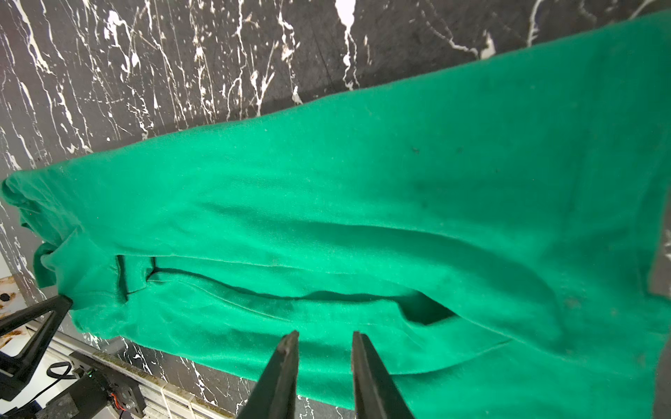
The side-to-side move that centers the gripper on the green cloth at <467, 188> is 7.3 centimetres right.
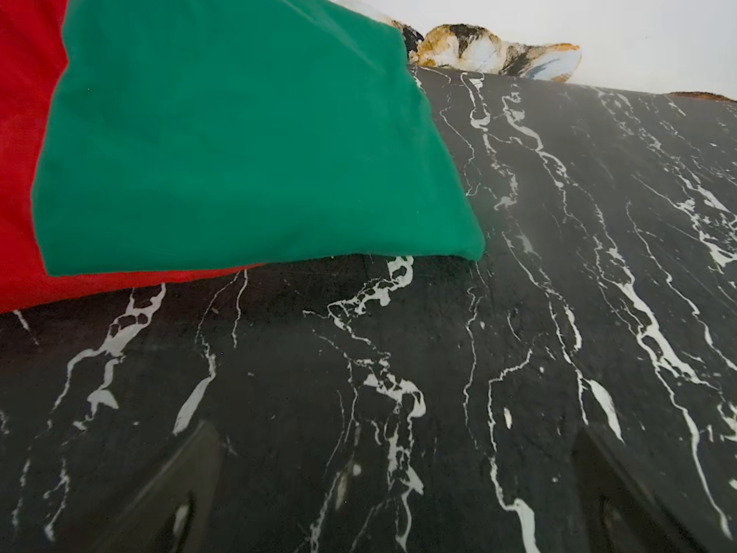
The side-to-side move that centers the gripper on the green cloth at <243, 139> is 7.8 centimetres left.
